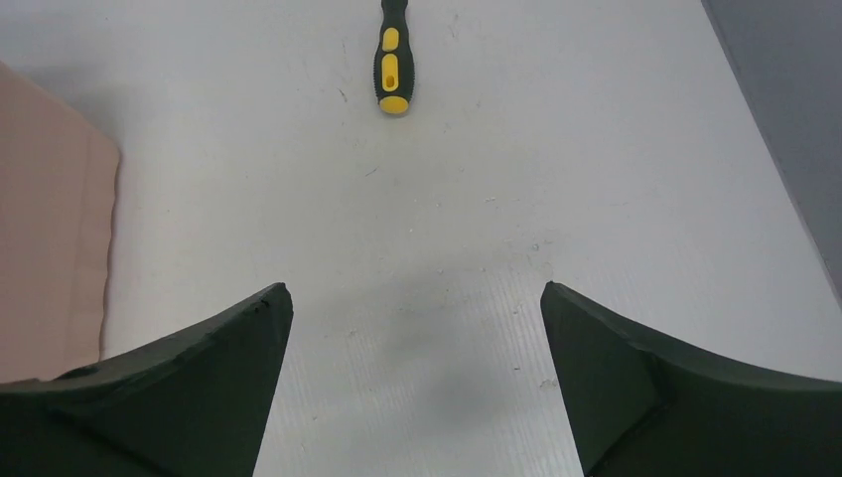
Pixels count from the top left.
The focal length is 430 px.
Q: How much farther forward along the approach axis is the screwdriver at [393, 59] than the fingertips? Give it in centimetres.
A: 22.0 cm
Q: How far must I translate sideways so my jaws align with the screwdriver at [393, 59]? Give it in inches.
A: 0.8 in left
